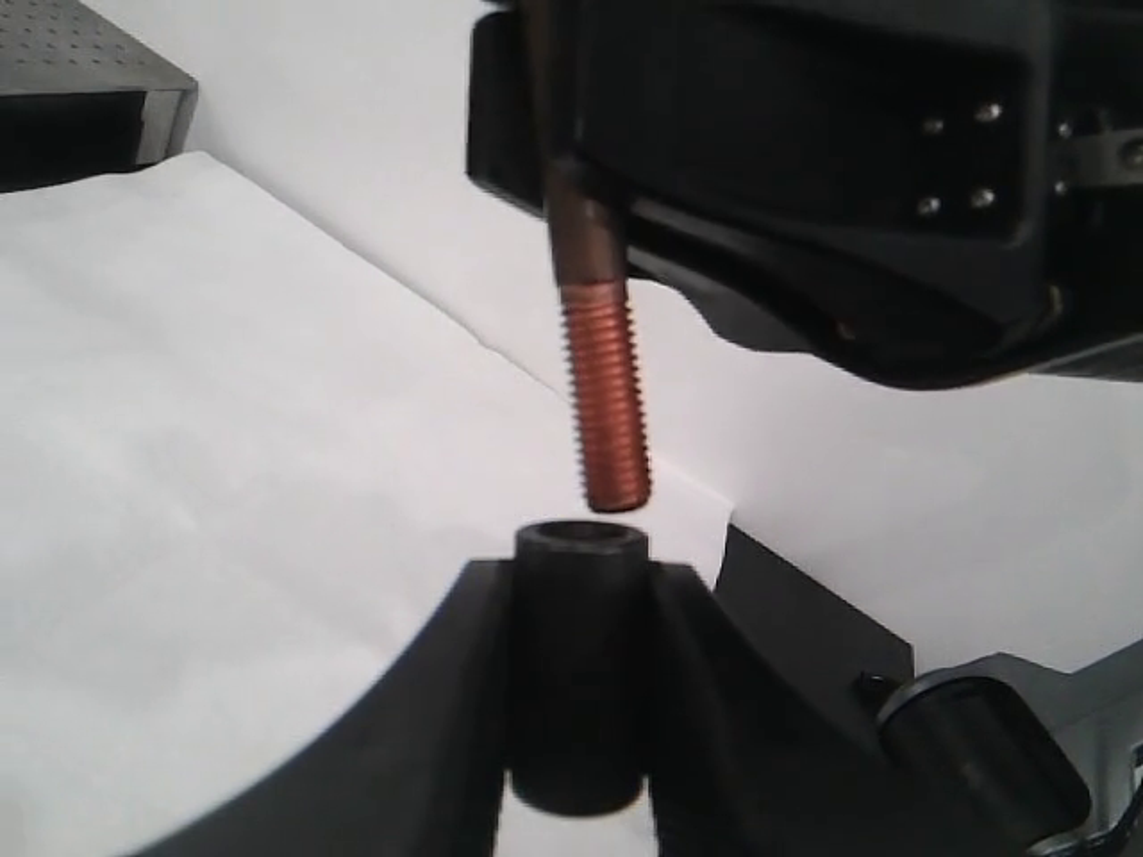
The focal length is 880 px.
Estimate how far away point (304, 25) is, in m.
0.707
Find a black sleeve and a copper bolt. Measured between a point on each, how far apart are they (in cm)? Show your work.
Black sleeve: at (579, 695), depth ≈ 10.2 cm
Copper bolt: at (600, 393), depth ≈ 10.3 cm
Offset across the image ≈ 3.5 cm
Depth offset = 10.3 − 10.2 = 0.1 cm
Total distance = √(offset across the image² + depth offset²) = √(3.5² + 0.1²) = 3.5 cm
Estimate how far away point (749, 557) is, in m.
0.705
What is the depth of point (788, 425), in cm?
68.6
